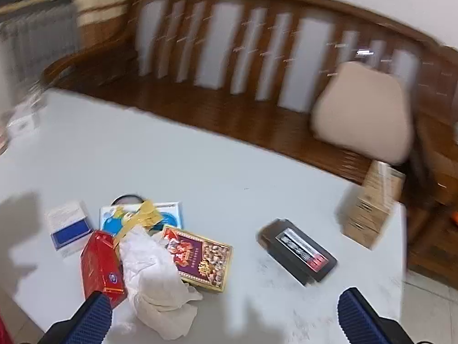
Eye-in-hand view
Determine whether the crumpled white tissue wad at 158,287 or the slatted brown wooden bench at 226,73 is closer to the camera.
the crumpled white tissue wad
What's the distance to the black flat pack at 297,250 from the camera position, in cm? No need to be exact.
36 cm
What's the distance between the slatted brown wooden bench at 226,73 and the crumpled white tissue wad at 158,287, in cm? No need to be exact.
130 cm
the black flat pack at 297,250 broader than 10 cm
no
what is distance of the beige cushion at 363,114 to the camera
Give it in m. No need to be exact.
0.97 m
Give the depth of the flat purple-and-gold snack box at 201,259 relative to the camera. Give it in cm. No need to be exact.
33 cm
